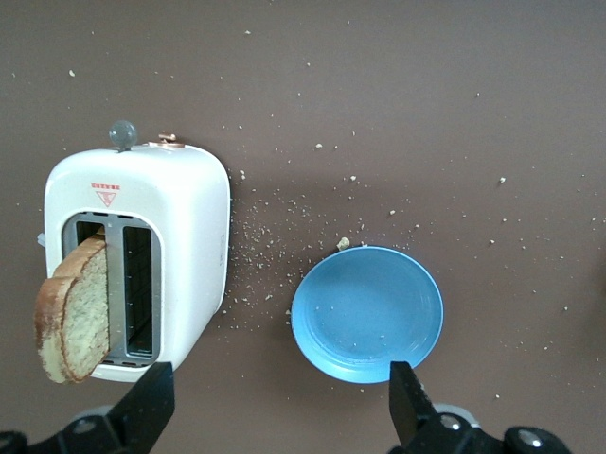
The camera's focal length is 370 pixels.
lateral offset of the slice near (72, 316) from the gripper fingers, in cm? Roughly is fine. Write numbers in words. Left: seventeen centimetres.
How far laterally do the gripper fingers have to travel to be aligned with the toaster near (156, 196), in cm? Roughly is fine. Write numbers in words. Left: eleven centimetres.
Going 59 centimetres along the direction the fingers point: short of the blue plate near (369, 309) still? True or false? False.
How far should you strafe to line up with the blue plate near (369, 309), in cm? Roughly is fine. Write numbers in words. Right: ten centimetres.
